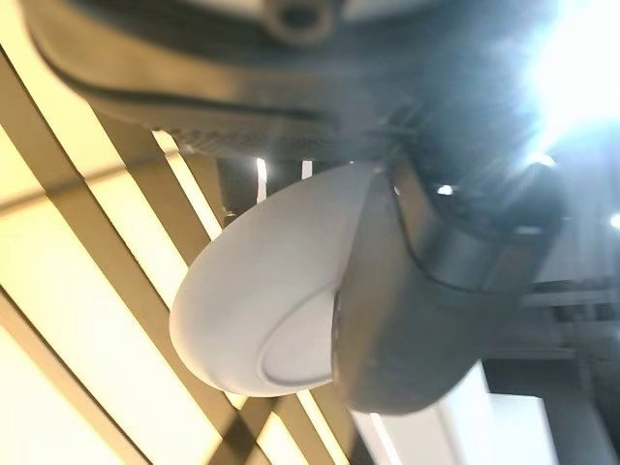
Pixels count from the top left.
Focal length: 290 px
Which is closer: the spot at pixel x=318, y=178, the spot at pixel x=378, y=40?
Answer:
the spot at pixel x=378, y=40
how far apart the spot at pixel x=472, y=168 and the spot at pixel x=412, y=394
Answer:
about 6.9 cm
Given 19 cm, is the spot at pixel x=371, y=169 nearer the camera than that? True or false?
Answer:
true
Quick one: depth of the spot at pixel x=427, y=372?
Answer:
about 8.6 cm
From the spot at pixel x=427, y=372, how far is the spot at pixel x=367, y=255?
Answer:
about 4.0 cm
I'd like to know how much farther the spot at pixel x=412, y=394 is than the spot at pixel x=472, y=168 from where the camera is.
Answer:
about 2.9 cm
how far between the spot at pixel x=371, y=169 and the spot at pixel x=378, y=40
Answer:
about 3.1 cm
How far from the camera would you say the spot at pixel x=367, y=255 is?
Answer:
about 7.9 cm
